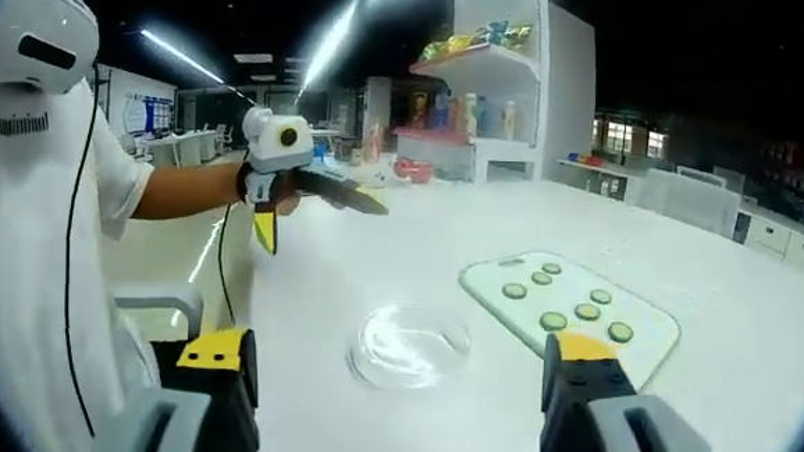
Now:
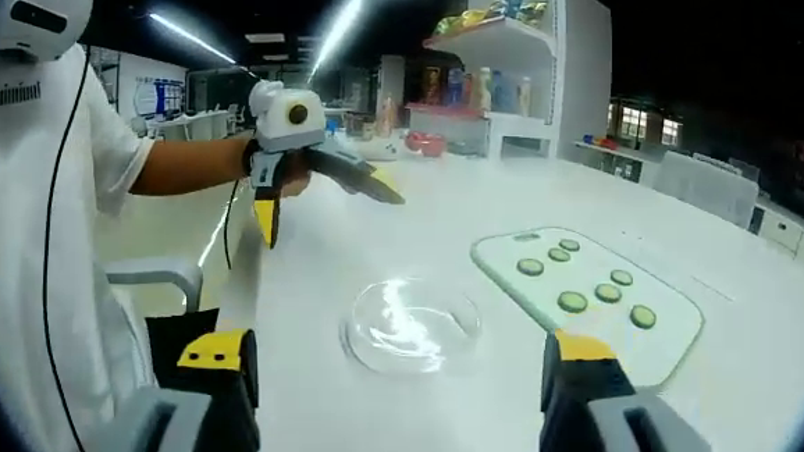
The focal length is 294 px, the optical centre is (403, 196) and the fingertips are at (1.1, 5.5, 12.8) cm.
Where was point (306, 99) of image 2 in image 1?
[296, 123]
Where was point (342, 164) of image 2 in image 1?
[330, 182]
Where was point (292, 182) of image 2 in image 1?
[284, 201]
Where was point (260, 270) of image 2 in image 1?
[253, 292]
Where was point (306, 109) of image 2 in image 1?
[296, 132]
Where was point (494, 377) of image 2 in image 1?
[483, 390]
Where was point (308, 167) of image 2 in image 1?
[298, 187]
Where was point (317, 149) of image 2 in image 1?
[307, 170]
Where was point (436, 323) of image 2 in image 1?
[430, 344]
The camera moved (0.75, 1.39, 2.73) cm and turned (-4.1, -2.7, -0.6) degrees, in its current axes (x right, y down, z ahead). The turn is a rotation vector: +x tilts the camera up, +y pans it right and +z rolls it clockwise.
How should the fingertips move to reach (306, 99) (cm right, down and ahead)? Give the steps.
Match in image 1: (296, 123)
Lens distortion: too large to triangulate
Depth by eye ≈ 29.2 cm
Right of the camera ≈ -10.4 cm
Down from the camera ≈ -10.4 cm
From the fingertips = (right, down, depth) - fingertips = (-10.4, -10.4, 29.2) - (1.1, 5.5, 12.8) = (-11.5, -15.9, 16.4) cm
Would closing now pinch that exact spot? no
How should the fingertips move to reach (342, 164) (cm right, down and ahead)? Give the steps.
Match in image 1: (330, 182)
Lens distortion: small
Corrected for the turn = (330, 182) rotated by (4.1, 2.7, 0.6) degrees = (344, 160)
Shift in y = 160 - 164 = -4 px, too small to triangulate
Depth by eye ≈ 31.9 cm
Right of the camera = (x - centre x) · depth / focal length = (342 - 403) · 31.9 / 294 = -6.6 cm
Down from the camera = (y - centre y) · depth / focal length = (164 - 196) · 31.9 / 294 = -3.5 cm
From the fingertips = (right, down, depth) - fingertips = (-6.6, -3.5, 31.9) - (1.1, 5.5, 12.8) = (-7.7, -9.0, 19.1) cm
Would closing now pinch that exact spot? no
